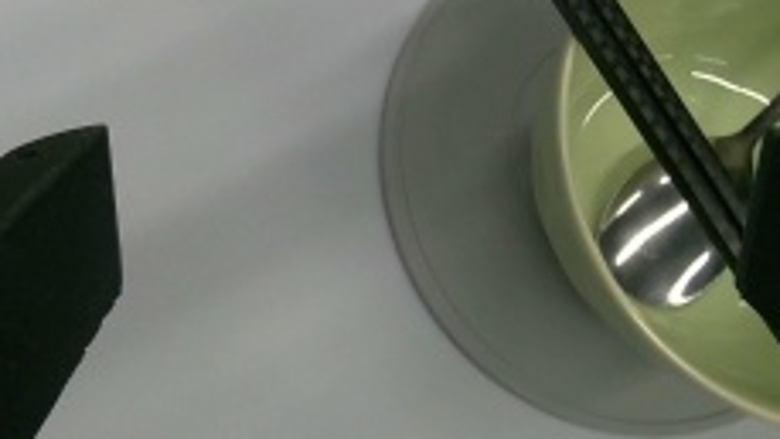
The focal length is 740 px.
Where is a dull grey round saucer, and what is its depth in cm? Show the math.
Location: (505, 307)
Endpoints: (424, 10), (612, 430)
Size in the image = sqrt((612 - 424)^2 + (430 - 10)^2) = 460 px
Real size: about 13.4 cm
Distance = focal length * real size / size in the image = 740 * 13.4 / 460 = 21.6 cm
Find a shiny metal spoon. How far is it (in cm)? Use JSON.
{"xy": [662, 256], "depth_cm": 19.0}
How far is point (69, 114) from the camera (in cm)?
21.3
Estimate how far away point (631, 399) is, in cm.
20.9
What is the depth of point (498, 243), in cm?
21.5
